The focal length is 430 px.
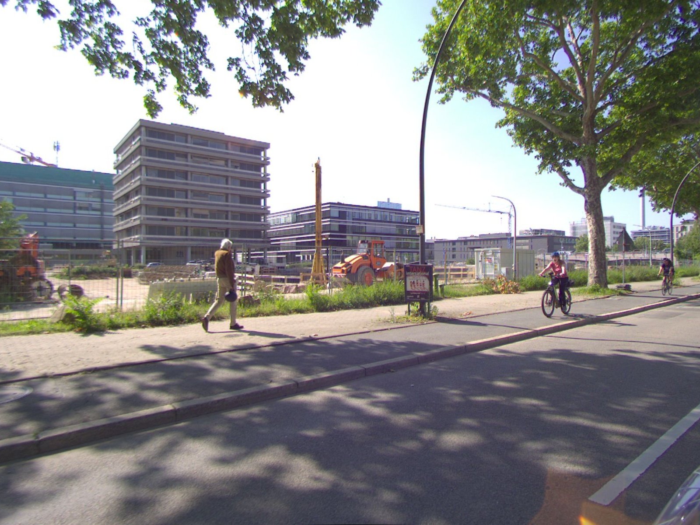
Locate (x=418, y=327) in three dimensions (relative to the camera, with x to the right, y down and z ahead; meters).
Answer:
(1.52, 1.38, 9.60)

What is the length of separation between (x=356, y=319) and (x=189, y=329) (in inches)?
151

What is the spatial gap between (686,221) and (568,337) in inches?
1496

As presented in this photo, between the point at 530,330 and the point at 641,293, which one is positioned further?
the point at 641,293

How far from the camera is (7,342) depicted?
24.8ft

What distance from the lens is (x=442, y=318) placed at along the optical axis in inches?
424

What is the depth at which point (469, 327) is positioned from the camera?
31.3 ft

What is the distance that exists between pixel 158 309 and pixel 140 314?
0.48 meters

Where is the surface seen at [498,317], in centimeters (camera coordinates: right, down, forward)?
(385, 137, 1119)

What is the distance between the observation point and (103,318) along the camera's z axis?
9253 millimetres

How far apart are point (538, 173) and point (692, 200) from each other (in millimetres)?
21352

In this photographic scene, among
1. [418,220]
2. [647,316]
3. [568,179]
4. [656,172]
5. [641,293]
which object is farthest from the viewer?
[656,172]

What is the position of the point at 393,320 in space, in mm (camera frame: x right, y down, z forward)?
(1040, 1313, 10279)

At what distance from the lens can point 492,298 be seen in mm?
16229

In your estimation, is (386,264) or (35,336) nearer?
(35,336)

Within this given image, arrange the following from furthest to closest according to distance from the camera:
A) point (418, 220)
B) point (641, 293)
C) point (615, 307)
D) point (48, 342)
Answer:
point (641, 293), point (615, 307), point (418, 220), point (48, 342)

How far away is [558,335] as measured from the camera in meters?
9.39

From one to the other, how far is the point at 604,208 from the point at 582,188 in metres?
1.45

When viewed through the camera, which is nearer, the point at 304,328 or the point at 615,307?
the point at 304,328

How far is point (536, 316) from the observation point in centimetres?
1147

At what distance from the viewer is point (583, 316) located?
1159 cm

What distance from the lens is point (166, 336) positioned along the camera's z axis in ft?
27.4

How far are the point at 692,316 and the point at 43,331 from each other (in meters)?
16.1
